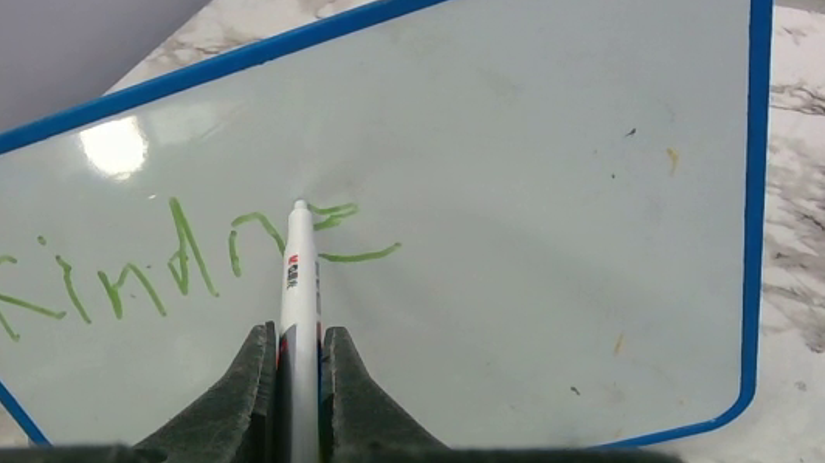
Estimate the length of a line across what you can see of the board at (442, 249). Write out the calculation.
Real size ≈ 29.7 cm
Edge pixels: (2, 400), (765, 139)
Apparent size = √((765 - 2)² + (400 - 139)²) = 806 px
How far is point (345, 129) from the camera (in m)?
0.19
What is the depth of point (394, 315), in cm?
22.9
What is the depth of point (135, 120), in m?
0.19
